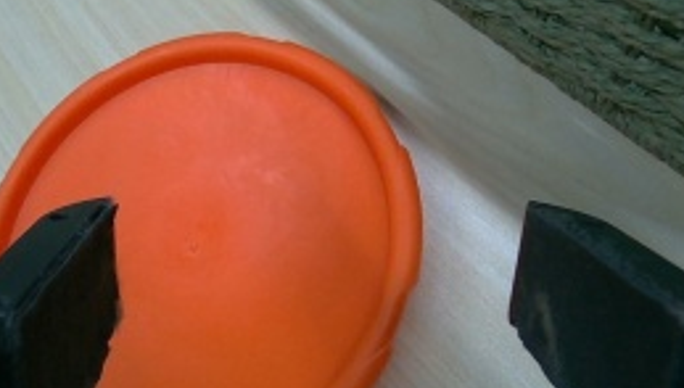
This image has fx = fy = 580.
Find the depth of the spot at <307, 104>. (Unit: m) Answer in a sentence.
The spot at <307, 104> is at a depth of 0.187 metres.
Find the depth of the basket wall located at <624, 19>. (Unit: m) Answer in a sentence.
The basket wall located at <624, 19> is at a depth of 0.149 metres.
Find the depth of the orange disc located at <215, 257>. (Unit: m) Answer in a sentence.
The orange disc located at <215, 257> is at a depth of 0.182 metres.
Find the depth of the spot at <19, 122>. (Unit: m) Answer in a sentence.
The spot at <19, 122> is at a depth of 0.230 metres.
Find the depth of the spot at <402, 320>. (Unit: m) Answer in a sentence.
The spot at <402, 320> is at a depth of 0.171 metres.
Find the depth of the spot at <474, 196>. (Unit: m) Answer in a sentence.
The spot at <474, 196> is at a depth of 0.182 metres.
